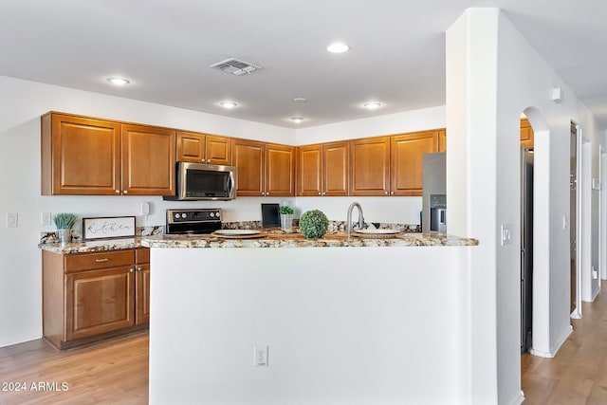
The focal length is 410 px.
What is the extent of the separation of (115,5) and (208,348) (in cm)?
200

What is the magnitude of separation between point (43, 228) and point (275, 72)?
2.58m

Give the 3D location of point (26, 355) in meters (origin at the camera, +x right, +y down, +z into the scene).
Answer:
(-2.30, 1.26, 3.39)

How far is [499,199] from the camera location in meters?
2.35

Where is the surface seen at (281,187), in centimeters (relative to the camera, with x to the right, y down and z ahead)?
(-31, -21, 566)

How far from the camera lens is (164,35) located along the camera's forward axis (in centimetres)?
265

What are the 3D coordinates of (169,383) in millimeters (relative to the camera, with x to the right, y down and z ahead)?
(-786, 1062, 2402)

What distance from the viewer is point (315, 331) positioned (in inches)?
95.1

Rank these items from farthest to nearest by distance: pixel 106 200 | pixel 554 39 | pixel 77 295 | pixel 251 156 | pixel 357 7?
pixel 251 156 → pixel 106 200 → pixel 77 295 → pixel 554 39 → pixel 357 7

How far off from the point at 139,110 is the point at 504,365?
4.03m

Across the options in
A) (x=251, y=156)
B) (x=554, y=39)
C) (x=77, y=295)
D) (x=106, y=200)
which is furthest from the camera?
(x=251, y=156)

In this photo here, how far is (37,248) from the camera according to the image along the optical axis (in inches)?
149

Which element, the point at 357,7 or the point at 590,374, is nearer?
the point at 357,7

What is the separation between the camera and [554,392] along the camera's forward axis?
2.73 meters

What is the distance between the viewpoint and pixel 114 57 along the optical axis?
120 inches

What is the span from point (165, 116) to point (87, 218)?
4.56 ft

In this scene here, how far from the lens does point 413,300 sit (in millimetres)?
2428

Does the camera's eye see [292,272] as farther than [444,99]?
No

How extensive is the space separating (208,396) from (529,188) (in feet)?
9.59

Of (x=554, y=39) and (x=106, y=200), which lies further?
(x=106, y=200)

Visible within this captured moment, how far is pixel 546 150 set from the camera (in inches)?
128

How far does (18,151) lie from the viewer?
3654 millimetres

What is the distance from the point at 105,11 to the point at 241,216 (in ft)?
11.3
